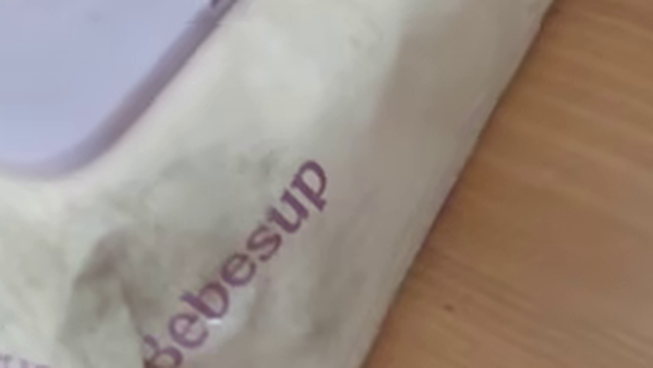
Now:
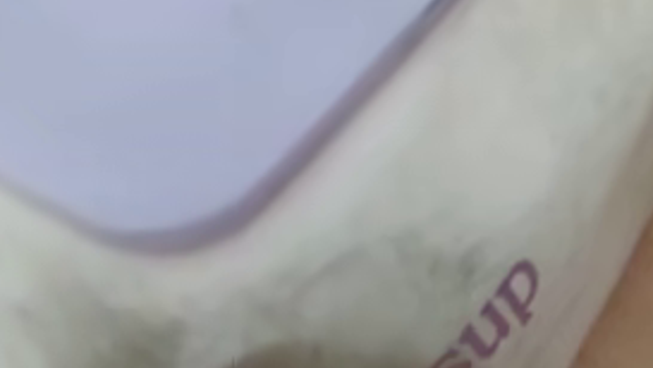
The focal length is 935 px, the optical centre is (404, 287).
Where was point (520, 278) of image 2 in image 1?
[309, 174]
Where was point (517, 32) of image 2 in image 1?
[288, 6]
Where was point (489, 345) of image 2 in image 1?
[293, 223]
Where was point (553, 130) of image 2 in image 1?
[321, 69]
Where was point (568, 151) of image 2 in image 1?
[334, 83]
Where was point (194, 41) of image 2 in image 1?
[65, 41]
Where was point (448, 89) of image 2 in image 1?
[240, 50]
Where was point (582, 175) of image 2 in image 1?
[349, 99]
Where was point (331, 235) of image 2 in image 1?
[162, 153]
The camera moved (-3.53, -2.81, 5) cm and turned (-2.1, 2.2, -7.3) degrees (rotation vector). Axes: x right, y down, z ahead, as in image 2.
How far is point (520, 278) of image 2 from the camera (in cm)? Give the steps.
Same point in image 1: (309, 174)
Lens distortion: small
Without the rotation = (309, 174) rotated by (2.1, -2.2, 7.3) degrees = (290, 125)
Parallax in x = 290 − 520 = -230 px
Pixels from centre = 290 − 404 = -114 px
Depth = (focal length × move right − pixels from centre × move ahead) / parallax = (935 × (-3.53) − (-114) × 5) / (-230) = (-3300.55 − (-570)) / (-230) = -2730.55 / (-230) = 11.9 cm
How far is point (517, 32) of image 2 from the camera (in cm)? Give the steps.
Same point in image 1: (288, 6)
Lens distortion: small
Without the rotation = (288, 6) rotated by (2.1, -2.2, 7.3) degrees = (289, -48)
Parallax in x = 289 − 517 = -228 px
Pixels from centre = 289 − 404 = -115 px
Depth = (focal length × move right − pixels from centre × move ahead) / parallax = (935 × (-3.53) − (-115) × 5) / (-228) = (-3300.55 − (-575)) / (-228) = -2725.55 / (-228) = 12.0 cm
